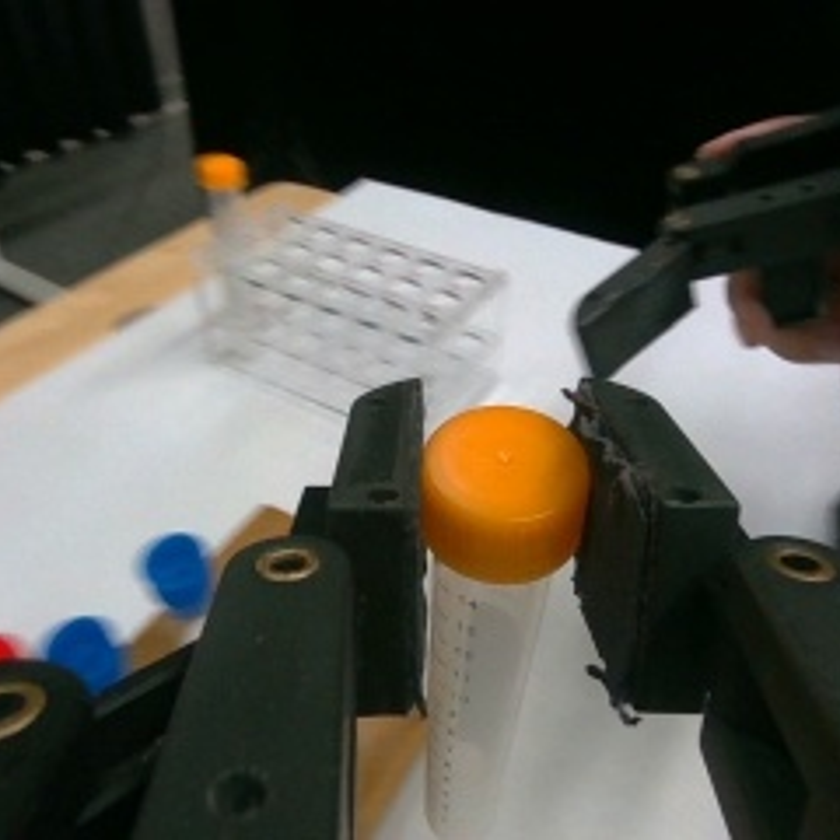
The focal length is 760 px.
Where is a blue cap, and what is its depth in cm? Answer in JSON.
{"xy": [176, 565], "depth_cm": 18.6}
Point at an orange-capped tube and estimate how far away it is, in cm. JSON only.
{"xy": [526, 488], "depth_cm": 8.8}
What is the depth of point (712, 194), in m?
0.230
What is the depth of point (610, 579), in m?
0.083
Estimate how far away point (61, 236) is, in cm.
191.5
